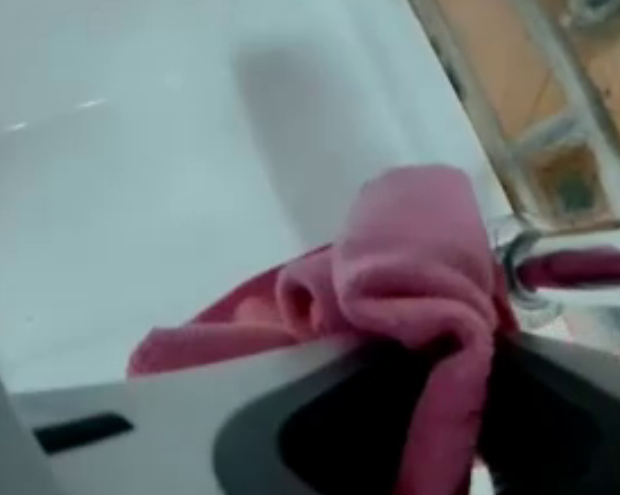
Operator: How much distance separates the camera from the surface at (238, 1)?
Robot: 225 millimetres
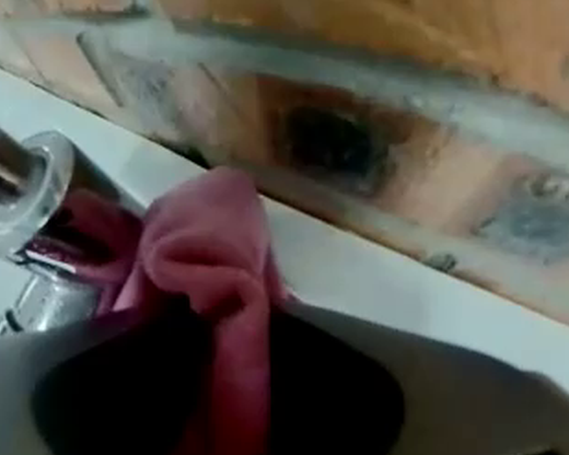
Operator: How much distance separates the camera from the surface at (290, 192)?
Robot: 119 millimetres
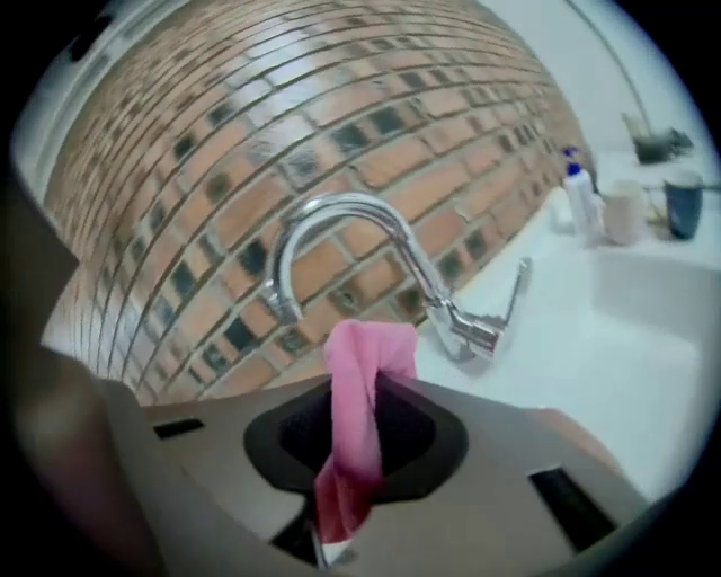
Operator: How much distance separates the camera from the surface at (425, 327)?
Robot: 258 millimetres
